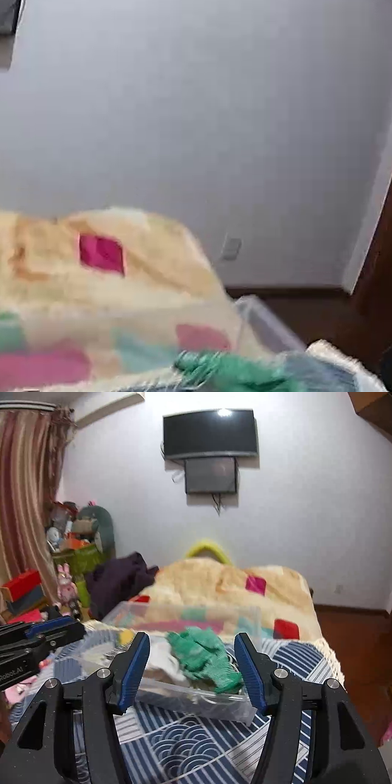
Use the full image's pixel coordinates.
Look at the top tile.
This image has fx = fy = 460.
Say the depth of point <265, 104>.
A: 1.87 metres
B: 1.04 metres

A

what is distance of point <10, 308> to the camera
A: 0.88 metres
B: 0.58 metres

B

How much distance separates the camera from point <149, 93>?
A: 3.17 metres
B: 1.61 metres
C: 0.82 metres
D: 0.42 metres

B

